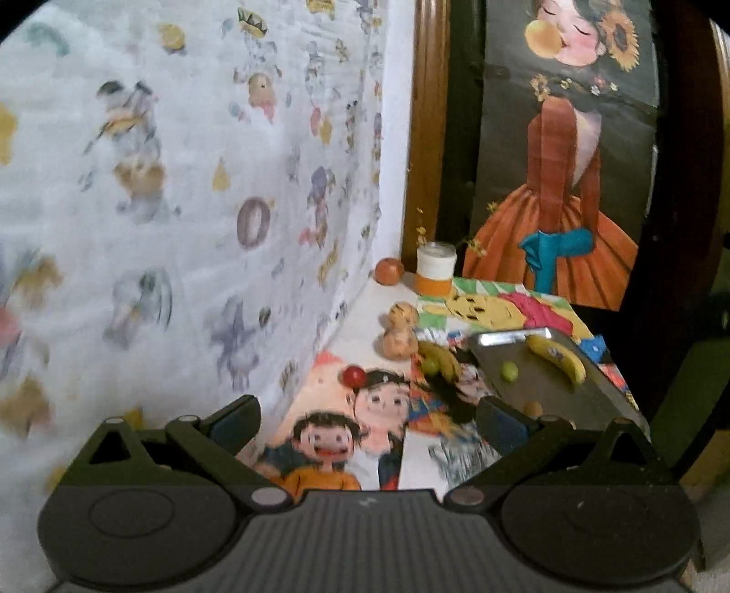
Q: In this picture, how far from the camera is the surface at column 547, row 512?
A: 4.6 centimetres
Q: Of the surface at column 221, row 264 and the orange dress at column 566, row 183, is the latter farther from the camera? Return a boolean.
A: true
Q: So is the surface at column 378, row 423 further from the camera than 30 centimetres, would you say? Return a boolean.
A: true
